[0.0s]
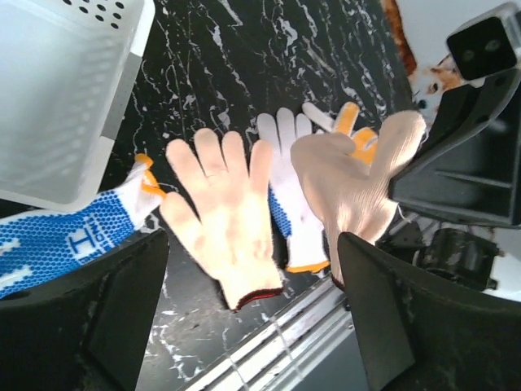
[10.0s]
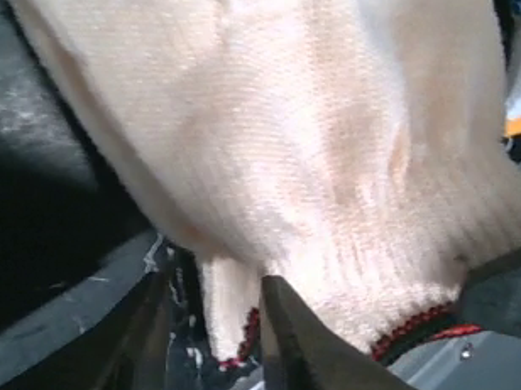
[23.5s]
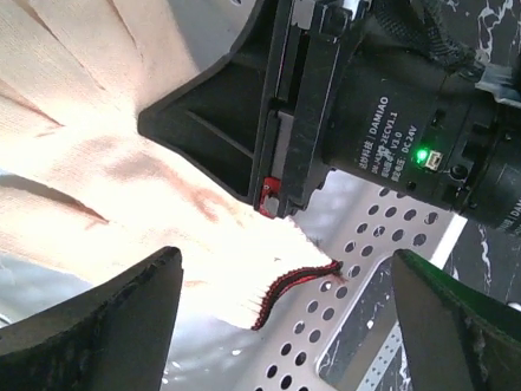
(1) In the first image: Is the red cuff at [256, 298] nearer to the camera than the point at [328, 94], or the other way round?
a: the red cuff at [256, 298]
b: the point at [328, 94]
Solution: a
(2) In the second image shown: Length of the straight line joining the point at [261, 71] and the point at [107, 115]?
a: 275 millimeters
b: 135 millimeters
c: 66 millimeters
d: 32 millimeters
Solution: d
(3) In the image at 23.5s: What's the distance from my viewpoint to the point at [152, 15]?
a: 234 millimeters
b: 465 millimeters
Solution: a
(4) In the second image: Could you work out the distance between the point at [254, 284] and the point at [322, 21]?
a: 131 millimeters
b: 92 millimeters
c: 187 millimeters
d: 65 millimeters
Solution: d
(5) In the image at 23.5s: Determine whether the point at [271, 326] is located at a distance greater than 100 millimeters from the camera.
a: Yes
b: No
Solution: a
